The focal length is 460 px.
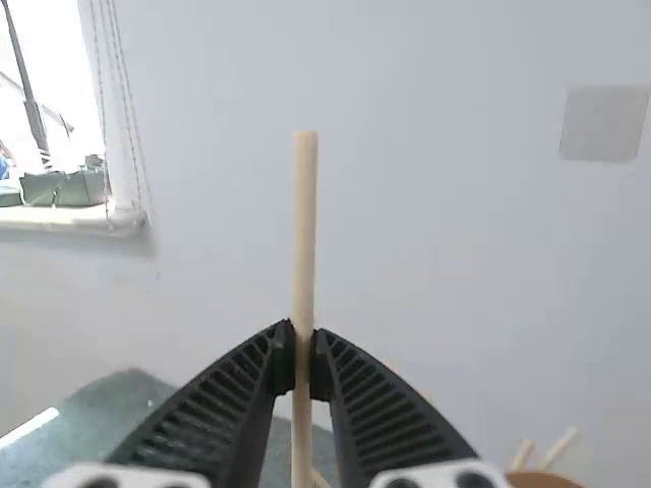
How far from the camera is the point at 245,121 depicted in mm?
530

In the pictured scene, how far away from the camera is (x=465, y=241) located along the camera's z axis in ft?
1.482

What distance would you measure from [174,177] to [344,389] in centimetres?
56.4

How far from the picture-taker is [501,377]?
478 millimetres

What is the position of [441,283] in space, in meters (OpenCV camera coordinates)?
(0.125, 0.045, 0.478)

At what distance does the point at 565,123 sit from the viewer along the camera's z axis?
1.263 feet

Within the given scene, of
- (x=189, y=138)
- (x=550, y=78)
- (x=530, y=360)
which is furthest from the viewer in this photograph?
(x=189, y=138)

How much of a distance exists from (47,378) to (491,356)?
35.61 inches

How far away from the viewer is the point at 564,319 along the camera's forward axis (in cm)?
43.0

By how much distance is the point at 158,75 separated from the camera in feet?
1.871

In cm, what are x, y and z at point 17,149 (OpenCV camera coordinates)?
(-52.6, -15.6, 80.3)

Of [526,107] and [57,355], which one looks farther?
[57,355]

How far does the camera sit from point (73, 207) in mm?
764

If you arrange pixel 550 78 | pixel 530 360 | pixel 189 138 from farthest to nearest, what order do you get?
pixel 189 138
pixel 530 360
pixel 550 78

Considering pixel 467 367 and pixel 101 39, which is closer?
pixel 467 367

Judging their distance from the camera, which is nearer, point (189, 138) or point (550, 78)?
point (550, 78)

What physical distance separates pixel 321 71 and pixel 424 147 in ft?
0.425

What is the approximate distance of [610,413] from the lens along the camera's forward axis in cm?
43.2

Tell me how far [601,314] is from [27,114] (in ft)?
2.770

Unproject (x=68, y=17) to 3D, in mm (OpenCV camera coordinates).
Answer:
(-348, -306, 637)

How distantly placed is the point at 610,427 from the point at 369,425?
0.460 meters

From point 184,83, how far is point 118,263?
0.323 meters

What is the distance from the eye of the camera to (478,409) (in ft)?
1.654
